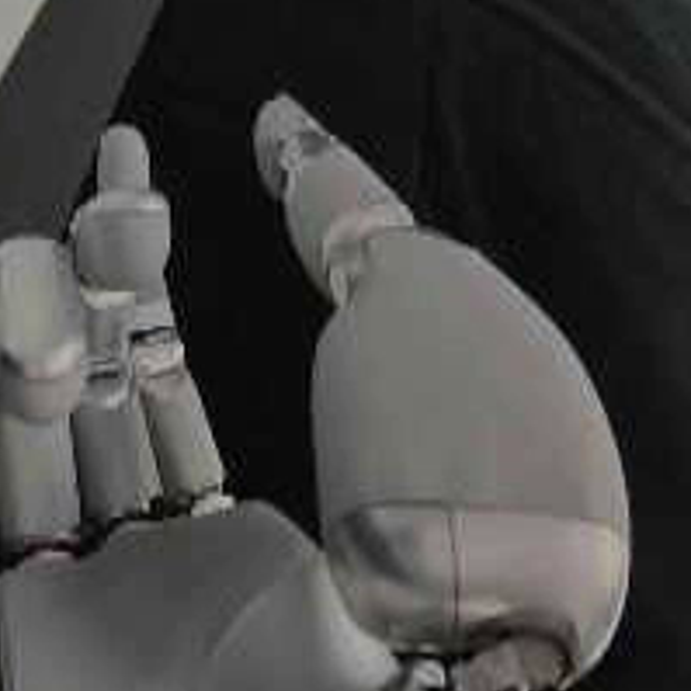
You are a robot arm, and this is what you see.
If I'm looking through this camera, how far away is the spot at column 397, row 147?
67.6 cm.
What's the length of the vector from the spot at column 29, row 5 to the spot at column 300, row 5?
61.0 cm.
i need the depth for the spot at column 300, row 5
65.9 cm.
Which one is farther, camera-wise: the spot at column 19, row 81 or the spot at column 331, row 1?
The spot at column 331, row 1.
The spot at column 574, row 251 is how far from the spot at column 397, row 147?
33.6 cm.
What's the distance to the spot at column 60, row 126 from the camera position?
23.6 cm.
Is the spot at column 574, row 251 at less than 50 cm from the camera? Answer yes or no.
No.
